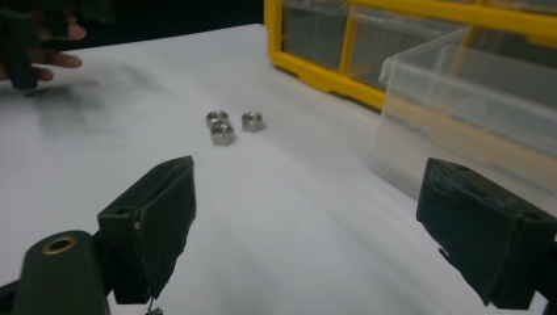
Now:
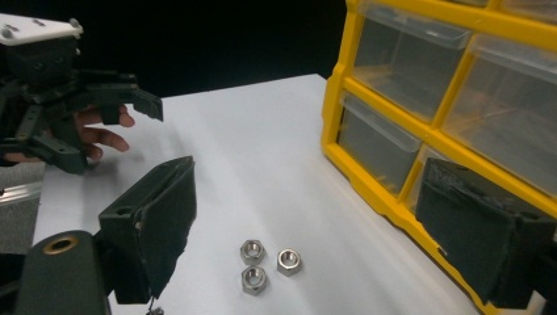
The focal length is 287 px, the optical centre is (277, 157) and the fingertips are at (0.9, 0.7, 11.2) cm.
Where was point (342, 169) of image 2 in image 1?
[290, 70]
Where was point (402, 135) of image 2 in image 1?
[333, 5]
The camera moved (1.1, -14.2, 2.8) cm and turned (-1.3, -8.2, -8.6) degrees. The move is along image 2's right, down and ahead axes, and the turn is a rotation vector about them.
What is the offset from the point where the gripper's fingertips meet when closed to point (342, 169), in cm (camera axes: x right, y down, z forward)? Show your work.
In image 1: (290, 70)
Lens distortion: small
With the camera's turn undone = (290, 70) rotated by (1.3, 8.2, 8.6) degrees = (346, 67)
Shift in y = 67 − 169 = -102 px
Pixels from centre = 67 − 157 = -90 px
Depth = (focal length × move down − pixels from centre × move ahead) ÷ shift = (287 × (-14.2) − (-90) × 2.8) ÷ (-102) = (-4075.4 − (-252)) ÷ (-102) = -3823.4 ÷ (-102) = 37.5 cm
Right of the camera ≈ 8.4 cm
Down from the camera ≈ 1.7 cm
From the fingertips = (right, down, depth) − fingertips = (8.4, 1.7, 37.5) − (0.9, 0.7, 11.2) = (7.5, 1.0, 26.3) cm
Is that point where the fingertips would close? no
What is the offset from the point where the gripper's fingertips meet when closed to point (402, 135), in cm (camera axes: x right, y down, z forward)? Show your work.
In image 1: (333, 5)
Lens distortion: small
With the camera's turn undone = (333, 5) rotated by (1.3, 8.2, 8.6) degrees = (402, 3)
Shift in y = 3 − 135 = -132 px
Pixels from centre = 3 − 157 = -154 px
Depth = (focal length × move down − pixels from centre × move ahead) ÷ shift = (287 × (-14.2) − (-154) × 2.8) ÷ (-132) = (-4075.4 − (-431.2)) ÷ (-132) = -3644.2 ÷ (-132) = 27.6 cm
Right of the camera = (x − centre x) × depth ÷ focal length = (402 − 277) × 27.6 ÷ 287 = 12.0 cm
Down from the camera = (y − centre y) × depth ÷ focal length = (135 − 157) × 27.6 ÷ 287 = -2.1 cm
From the fingertips = (right, down, depth) − fingertips = (12.0, -2.1, 27.6) − (0.9, 0.7, 11.2) = (11.1, -2.8, 16.4) cm
Is that point where the fingertips would close? no
